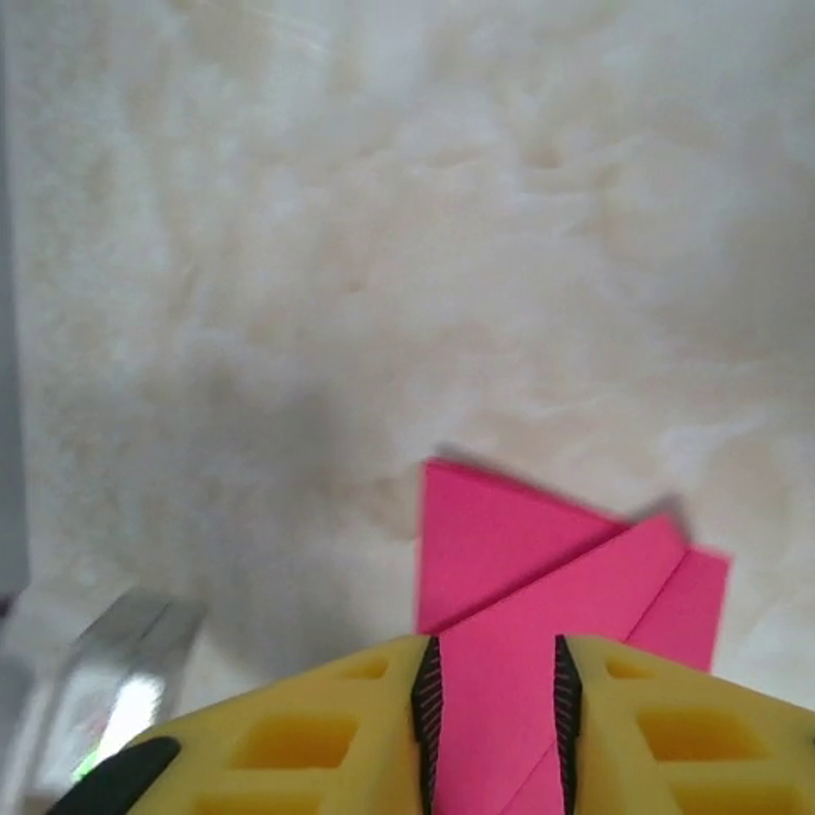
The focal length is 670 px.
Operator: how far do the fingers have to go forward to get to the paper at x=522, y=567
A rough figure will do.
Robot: Approx. 8cm.
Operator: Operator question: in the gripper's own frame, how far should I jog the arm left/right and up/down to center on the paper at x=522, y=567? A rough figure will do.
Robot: Right by 1cm, then down by 5cm.
